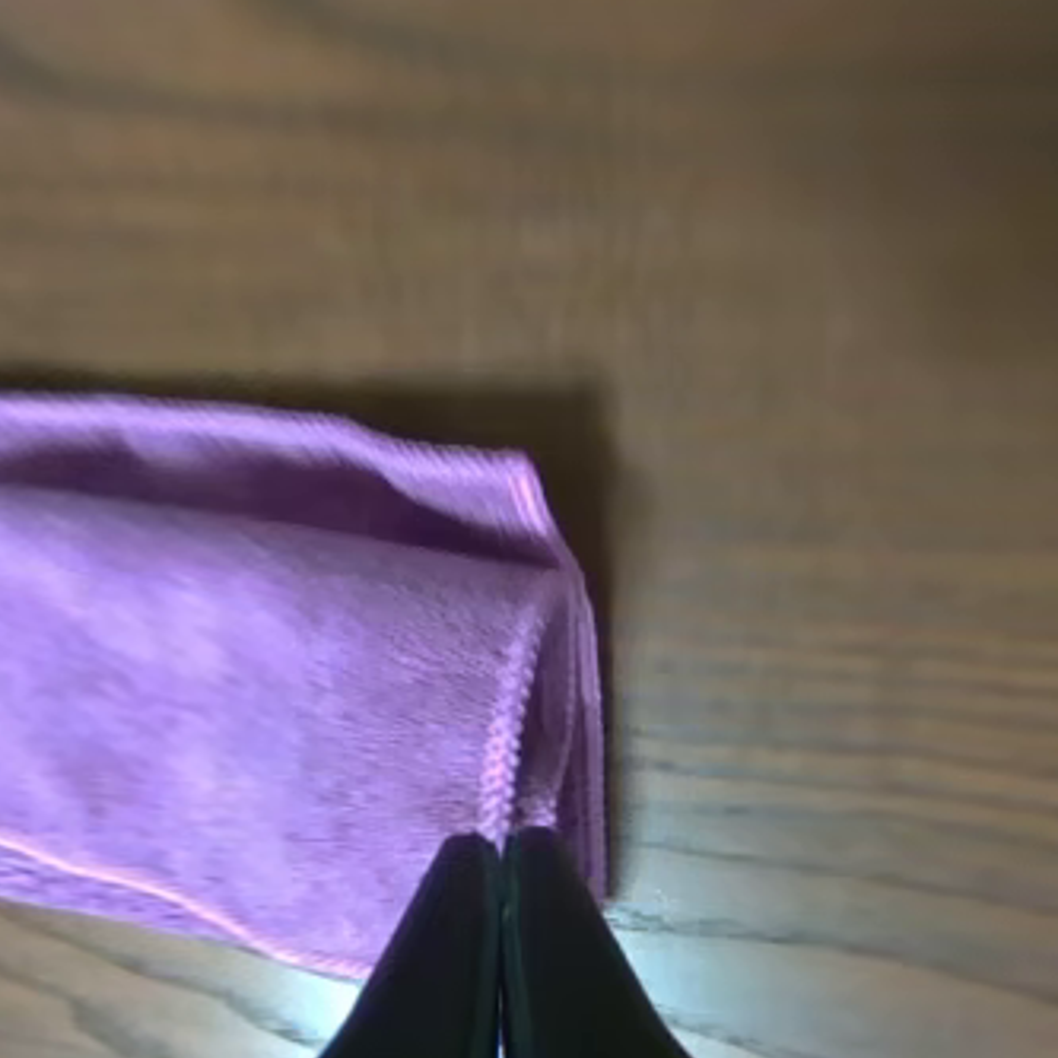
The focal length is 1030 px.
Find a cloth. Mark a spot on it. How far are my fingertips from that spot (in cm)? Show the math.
Where the fingertips would meet: at (484, 908), depth ≈ 9.5 cm
Cloth: at (125, 659), depth ≈ 20.6 cm
Ahead = object depth − fingertip depth = 20.6 − 9.5 = 11.1 cm
Right of the fingertips ≈ -7.2 cm
Down from the fingertips ≈ -0.9 cm
Straight-line distance = √(ahead² + right² + down²) = √(11.1² + (-7.2)² + (-0.9)²) = 13.3 cm
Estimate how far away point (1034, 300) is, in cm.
17.3
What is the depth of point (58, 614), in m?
0.211
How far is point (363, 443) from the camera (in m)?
0.200
